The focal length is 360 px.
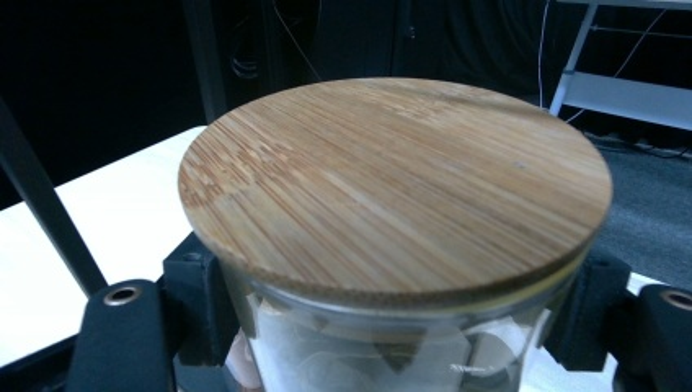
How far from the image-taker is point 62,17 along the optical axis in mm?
858

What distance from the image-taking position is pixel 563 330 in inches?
2.89

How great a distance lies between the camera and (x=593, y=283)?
6.8 centimetres

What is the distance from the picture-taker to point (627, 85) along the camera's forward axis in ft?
4.70

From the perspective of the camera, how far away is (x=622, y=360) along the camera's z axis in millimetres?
67

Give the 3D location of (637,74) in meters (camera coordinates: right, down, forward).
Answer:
(1.213, -0.504, 1.463)

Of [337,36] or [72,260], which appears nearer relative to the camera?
[72,260]

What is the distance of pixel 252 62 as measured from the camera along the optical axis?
1.52 m

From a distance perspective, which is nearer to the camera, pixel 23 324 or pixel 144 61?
pixel 23 324

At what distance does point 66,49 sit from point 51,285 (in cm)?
87.7

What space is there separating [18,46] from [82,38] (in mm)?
148

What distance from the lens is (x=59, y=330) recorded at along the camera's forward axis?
0.25 metres

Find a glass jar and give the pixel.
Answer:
(392, 343)

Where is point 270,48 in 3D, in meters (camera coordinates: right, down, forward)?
(-0.297, -0.582, 1.397)

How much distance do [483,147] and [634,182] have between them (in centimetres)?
190.2

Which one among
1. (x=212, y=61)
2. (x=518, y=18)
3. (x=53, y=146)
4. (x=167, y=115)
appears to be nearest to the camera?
(x=212, y=61)

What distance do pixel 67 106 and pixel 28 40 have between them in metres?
0.17

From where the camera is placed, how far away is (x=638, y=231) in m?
1.28
